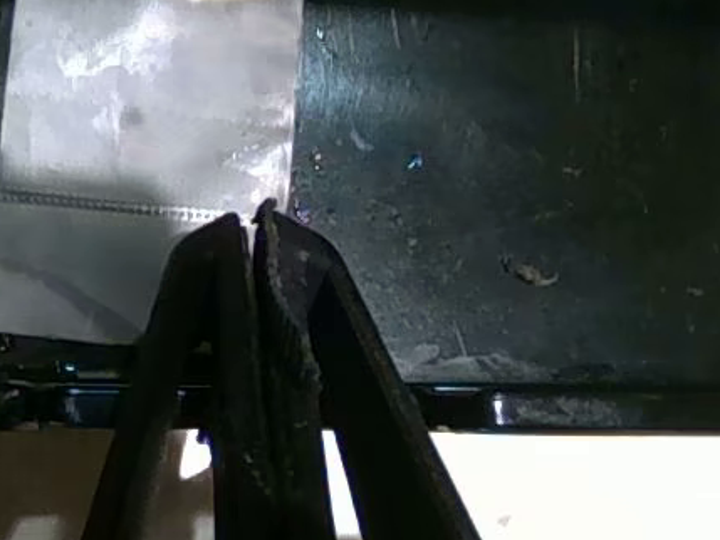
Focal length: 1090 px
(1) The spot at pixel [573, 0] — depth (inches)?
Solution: The depth is 7.3 inches.
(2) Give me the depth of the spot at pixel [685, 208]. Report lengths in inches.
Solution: Looks like 7.3 inches.
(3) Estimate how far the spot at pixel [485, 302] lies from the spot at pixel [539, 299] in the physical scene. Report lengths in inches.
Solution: Around 0.3 inches, point to point.
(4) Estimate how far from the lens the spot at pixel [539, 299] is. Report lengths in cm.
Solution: 17.8 centimetres, roughly.
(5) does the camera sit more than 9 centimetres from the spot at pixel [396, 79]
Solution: yes
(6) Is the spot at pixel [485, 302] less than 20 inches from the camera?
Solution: yes
